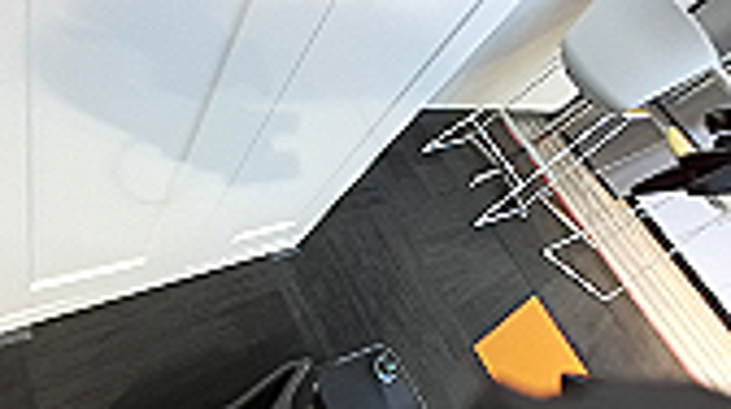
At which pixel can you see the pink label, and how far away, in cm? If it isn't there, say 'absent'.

absent

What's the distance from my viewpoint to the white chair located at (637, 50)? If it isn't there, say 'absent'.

About 141.9 centimetres.

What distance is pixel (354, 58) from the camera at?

About 60.8 centimetres.

